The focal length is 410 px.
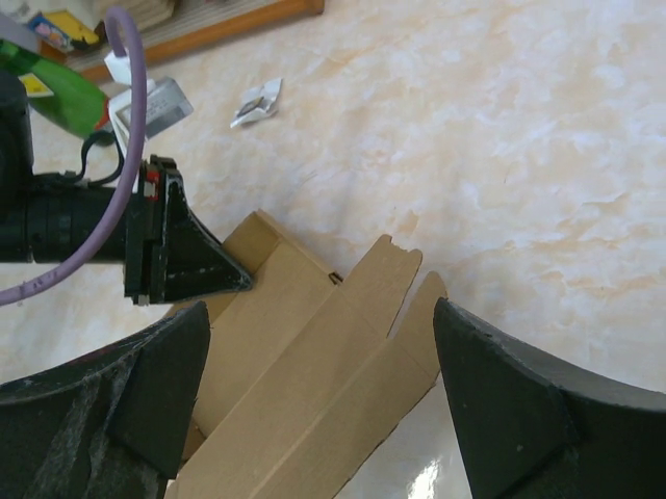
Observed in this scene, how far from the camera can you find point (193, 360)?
12.8cm

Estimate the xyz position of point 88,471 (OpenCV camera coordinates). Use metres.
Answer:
(-0.044, 0.039, 0.072)

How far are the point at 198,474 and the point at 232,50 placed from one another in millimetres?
468

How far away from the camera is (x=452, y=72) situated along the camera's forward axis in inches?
14.38

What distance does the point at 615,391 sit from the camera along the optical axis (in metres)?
0.07

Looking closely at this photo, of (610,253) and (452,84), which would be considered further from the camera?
(452,84)

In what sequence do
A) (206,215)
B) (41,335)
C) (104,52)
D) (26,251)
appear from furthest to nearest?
(104,52) > (41,335) > (206,215) > (26,251)

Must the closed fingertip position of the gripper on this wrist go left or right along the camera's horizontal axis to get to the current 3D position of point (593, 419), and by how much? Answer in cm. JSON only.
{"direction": "right", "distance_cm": 4.3}

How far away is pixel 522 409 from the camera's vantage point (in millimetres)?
83

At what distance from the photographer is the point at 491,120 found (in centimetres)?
33.4

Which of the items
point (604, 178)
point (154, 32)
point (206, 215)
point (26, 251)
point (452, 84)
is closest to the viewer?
point (26, 251)

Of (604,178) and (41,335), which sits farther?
(41,335)

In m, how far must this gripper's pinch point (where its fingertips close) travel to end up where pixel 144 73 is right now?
0.15

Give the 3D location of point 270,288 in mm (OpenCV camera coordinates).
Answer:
(-56, 31, 362)

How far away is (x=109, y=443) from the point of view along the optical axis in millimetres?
79

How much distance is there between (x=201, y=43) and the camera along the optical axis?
0.51 meters

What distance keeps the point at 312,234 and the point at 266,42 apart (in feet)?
0.89

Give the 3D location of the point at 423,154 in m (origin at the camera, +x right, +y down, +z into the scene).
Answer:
(0.077, -0.085, 0.349)

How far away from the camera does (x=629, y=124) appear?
11.41 inches

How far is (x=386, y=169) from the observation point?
35.8cm

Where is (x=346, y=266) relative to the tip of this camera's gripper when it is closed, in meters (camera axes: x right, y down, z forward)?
(0.015, -0.009, 0.193)

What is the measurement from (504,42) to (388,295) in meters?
0.27

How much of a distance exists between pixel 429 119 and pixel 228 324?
0.26 m

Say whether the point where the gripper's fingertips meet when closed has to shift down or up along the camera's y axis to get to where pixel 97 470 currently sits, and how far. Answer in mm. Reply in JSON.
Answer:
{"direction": "down", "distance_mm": 20}

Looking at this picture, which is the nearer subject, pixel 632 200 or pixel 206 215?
pixel 632 200

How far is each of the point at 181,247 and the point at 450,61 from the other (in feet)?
0.94

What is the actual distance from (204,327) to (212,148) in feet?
1.19
